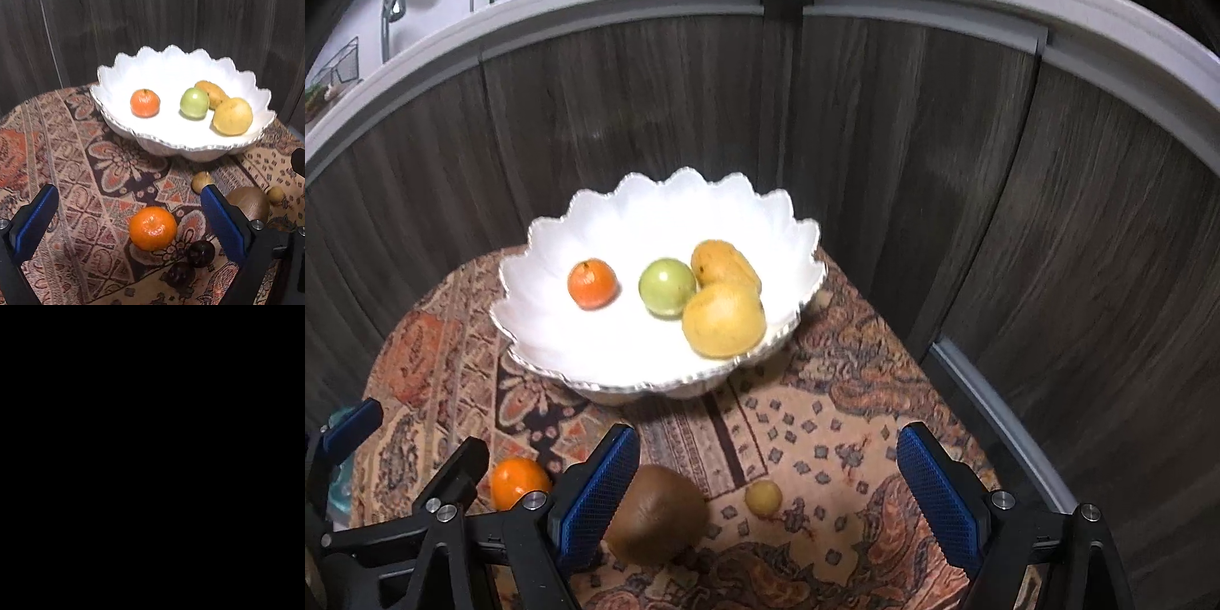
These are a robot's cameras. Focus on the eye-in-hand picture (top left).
(1) how wide the small orange mandarin at x=145, y=103 is?
Solution: 1.8 in.
(2) what is distance between the white scalloped ceramic bowl at x=161, y=64 and the small round counter at x=17, y=157
Solution: 12.7 in.
